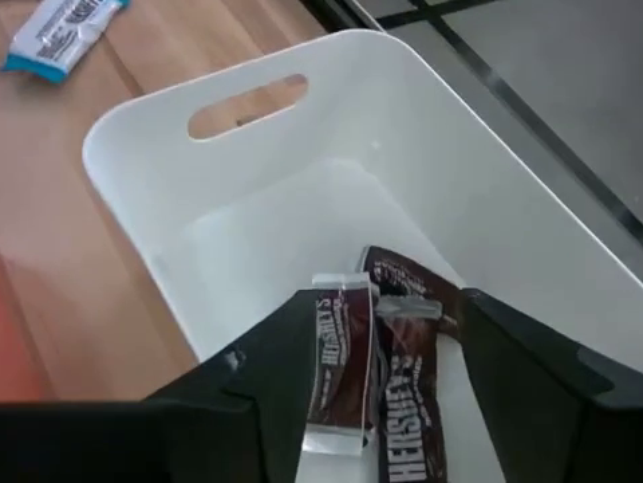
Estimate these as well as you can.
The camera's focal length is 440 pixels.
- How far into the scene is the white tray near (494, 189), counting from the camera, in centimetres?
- 17.9 cm
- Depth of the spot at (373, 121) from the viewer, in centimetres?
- 22.3 cm
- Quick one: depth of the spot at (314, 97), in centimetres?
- 20.5 cm
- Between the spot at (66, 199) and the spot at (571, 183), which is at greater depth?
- the spot at (571, 183)
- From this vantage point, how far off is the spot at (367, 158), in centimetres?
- 24.5 cm
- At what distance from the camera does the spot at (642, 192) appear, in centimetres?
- 142.2 cm
